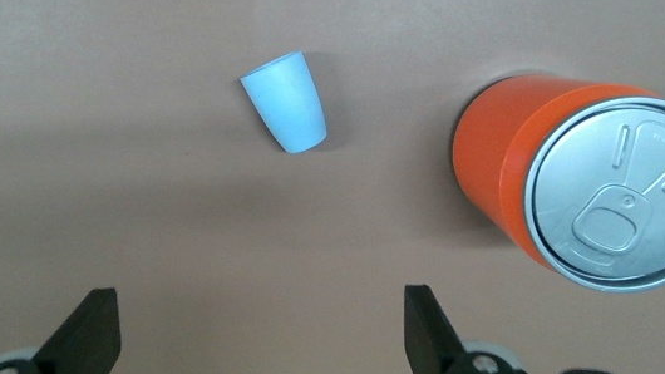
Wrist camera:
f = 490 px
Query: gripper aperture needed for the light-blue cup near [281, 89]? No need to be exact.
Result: 7 centimetres
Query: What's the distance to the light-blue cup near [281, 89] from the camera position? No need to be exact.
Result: 54 centimetres
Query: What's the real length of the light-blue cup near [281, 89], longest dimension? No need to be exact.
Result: 11 centimetres
